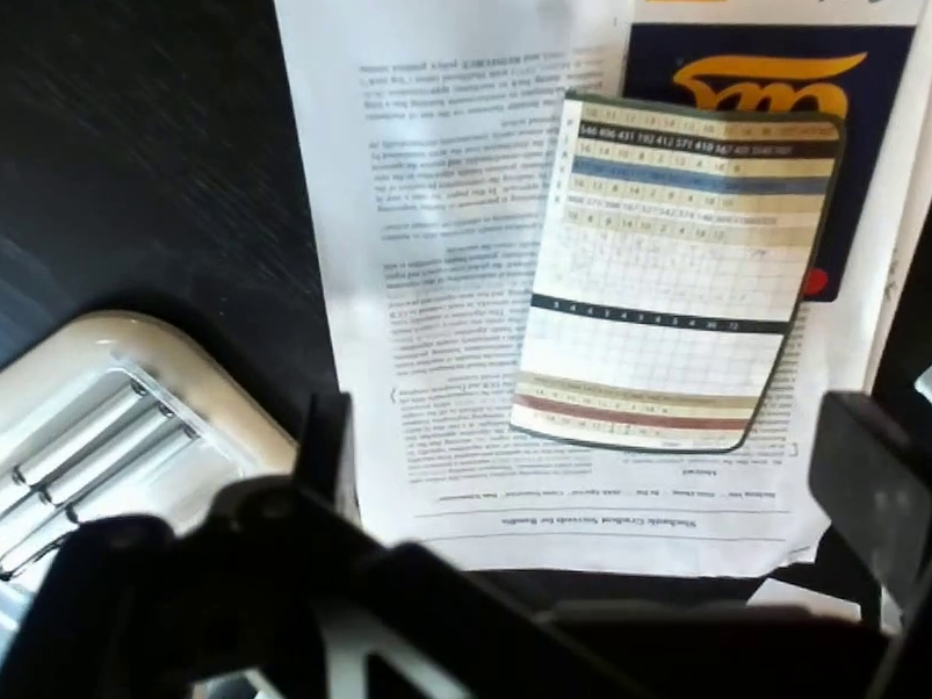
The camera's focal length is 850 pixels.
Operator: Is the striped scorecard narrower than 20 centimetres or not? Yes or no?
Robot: Yes.
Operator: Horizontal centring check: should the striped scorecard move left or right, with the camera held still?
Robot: left
